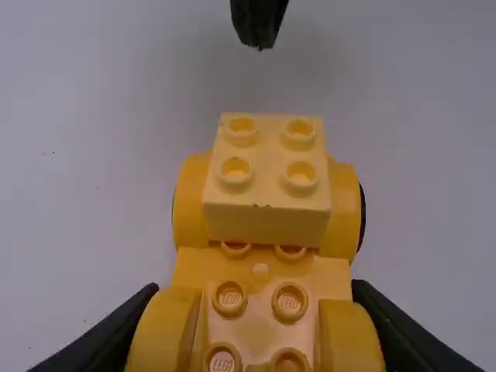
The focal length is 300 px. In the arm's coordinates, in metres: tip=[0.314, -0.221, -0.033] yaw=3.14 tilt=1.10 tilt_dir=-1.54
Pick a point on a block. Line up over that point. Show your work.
Block: pixel (266, 224)
Going straight down, the gripper lands at: (256, 298)
Offset right in the picture ≈ 0.005 m
Offset up in the picture ≈ 0.010 m
Picture right, in the arm's axes = (cos(yaw), sin(yaw)) = (cos(3.14), sin(3.14)) = (-1.000, 0.002)
Picture up, in the arm's axes = (-sin(yaw), cos(yaw)) = (-0.002, -1.000)
Move = offset right × picture right + offset up × picture up = 0.005 × (-1.000, 0.002) + 0.010 × (-0.002, -1.000) = (-0.005, -0.010) m
Goal = tip + move = (0.314, -0.221) + (-0.005, -0.010) = (0.309, -0.231) m
Distance to move = √((-0.005)² + (-0.010)²) = 0.011 m
Lined up before the move (within 0.02 m)? 0.011 < 0.02, so yes
